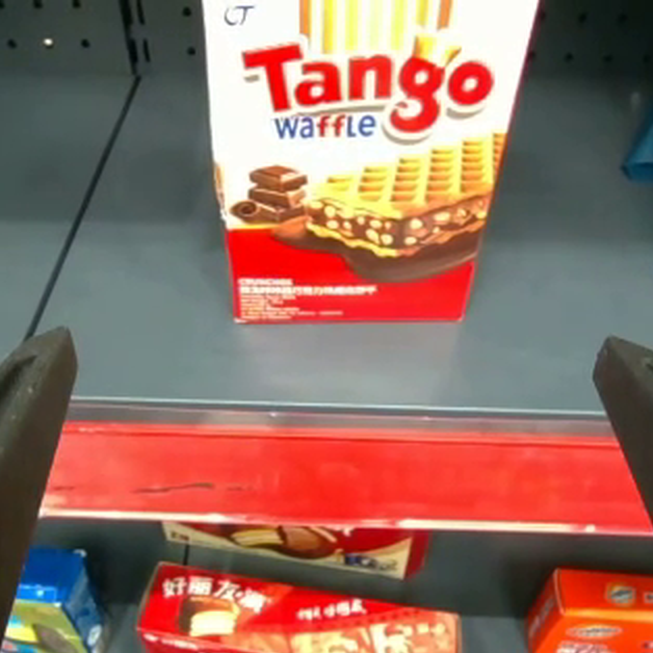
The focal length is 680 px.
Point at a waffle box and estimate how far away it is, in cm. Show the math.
Location: (356, 154)
Edges: (213, 162), (500, 162)
Span in the image = 500 − 213 = 287 px
Physical span ≈ 9.9 cm
Distance = focal length × physical span / span in the image = 680 × 9.9 / 287 = 23.5 cm
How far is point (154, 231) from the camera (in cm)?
32.9
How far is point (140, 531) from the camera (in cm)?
65.9
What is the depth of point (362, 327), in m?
0.28
